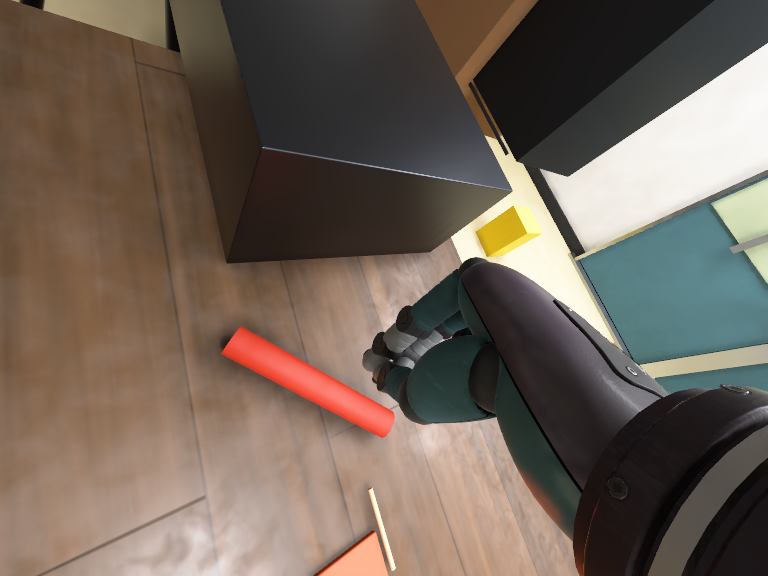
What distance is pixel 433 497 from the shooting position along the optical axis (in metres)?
0.405

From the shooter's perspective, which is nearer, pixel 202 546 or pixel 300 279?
pixel 202 546

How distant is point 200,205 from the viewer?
38.9 centimetres

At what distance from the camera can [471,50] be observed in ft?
4.113

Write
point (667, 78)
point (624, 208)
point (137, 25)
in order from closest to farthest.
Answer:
point (667, 78) → point (137, 25) → point (624, 208)

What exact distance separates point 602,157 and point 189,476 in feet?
12.447

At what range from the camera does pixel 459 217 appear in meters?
0.487

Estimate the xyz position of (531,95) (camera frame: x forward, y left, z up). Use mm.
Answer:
(1182, -589, 769)

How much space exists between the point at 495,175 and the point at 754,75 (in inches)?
131.58

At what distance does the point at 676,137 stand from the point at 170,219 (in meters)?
3.656

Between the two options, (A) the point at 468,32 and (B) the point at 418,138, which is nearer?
(B) the point at 418,138

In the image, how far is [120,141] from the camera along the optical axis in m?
0.366

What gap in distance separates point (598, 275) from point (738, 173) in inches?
45.88

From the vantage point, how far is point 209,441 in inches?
11.77

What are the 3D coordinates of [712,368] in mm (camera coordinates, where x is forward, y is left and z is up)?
(2384, -2646, -648)

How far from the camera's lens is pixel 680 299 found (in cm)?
250.6

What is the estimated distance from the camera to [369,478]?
36.9 centimetres

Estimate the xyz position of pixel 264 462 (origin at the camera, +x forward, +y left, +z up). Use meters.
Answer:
(0.317, 0.128, -0.187)

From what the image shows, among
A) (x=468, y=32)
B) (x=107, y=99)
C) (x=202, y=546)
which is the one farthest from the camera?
(x=468, y=32)

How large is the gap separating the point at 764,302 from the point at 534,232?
1825 millimetres

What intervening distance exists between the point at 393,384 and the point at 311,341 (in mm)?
273

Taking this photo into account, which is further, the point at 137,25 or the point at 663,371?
the point at 663,371

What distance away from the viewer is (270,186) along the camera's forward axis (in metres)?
0.271
